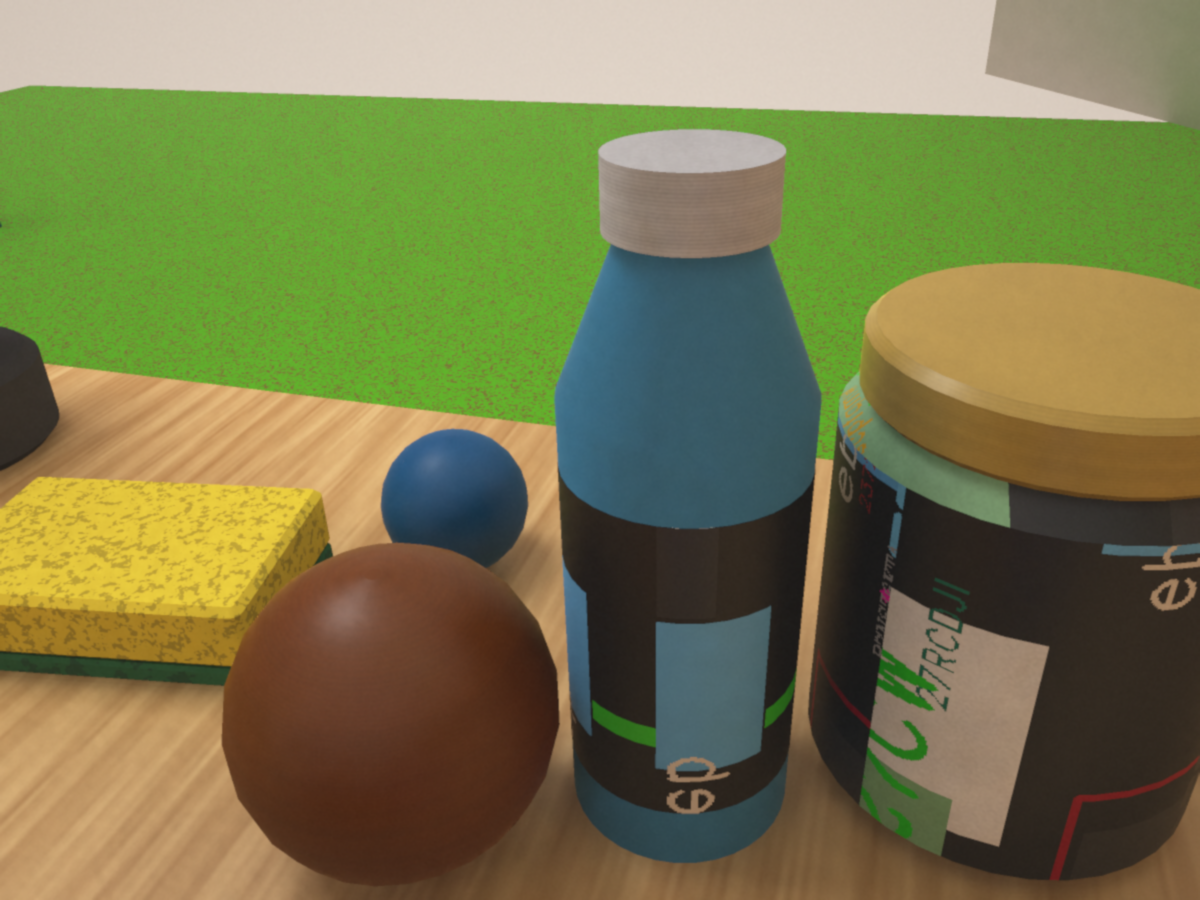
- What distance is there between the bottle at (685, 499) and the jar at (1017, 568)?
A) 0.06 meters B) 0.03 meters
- A
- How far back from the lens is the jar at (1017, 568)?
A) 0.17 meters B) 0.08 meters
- A
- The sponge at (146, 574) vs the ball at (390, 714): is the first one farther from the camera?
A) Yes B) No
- A
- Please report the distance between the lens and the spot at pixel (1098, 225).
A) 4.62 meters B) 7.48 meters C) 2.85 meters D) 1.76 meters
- C
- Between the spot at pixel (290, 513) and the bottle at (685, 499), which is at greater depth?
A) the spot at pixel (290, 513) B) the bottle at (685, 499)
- A
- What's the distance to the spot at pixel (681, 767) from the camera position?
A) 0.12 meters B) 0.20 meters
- B
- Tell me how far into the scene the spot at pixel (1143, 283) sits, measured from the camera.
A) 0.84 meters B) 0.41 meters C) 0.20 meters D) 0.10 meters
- C
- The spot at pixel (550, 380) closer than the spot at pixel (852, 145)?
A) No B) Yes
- B
